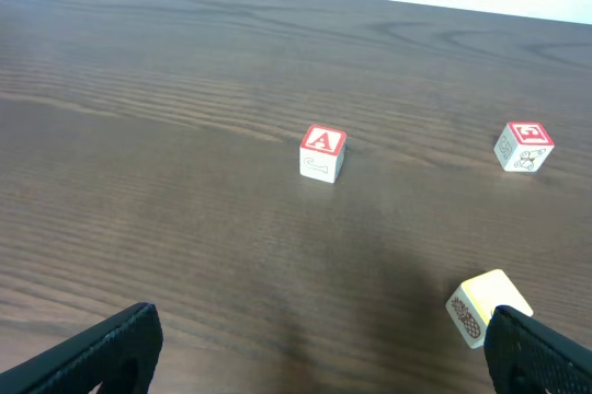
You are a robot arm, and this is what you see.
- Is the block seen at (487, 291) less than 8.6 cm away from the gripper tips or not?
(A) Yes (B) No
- (B)
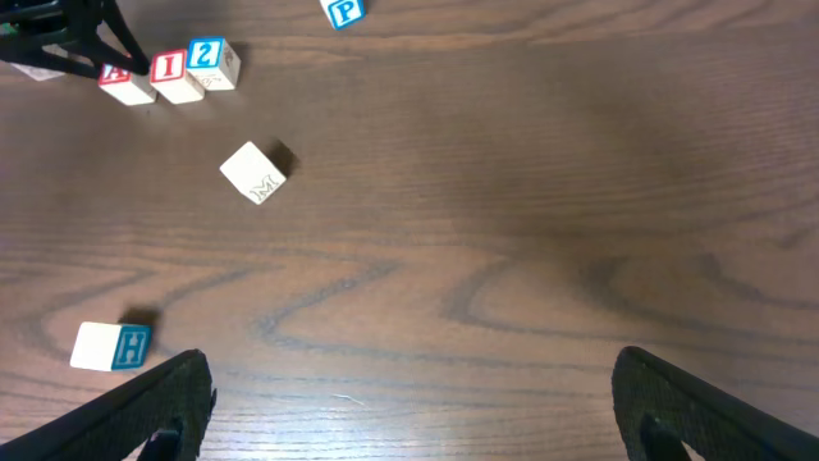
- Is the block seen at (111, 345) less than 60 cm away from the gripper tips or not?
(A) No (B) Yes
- (B)
